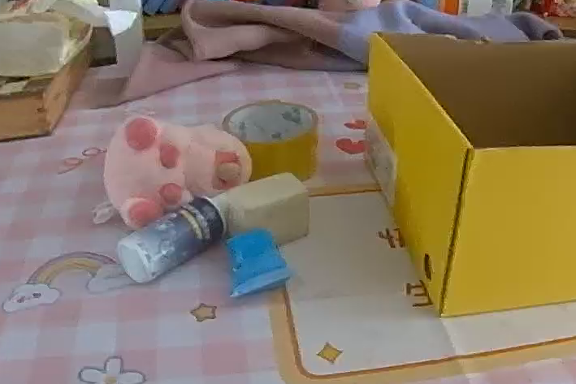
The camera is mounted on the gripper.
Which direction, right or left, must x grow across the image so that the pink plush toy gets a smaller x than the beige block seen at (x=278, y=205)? right
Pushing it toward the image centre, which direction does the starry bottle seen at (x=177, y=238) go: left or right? right
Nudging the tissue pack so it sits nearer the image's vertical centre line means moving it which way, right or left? right
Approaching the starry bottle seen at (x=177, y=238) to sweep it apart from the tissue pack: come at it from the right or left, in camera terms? left
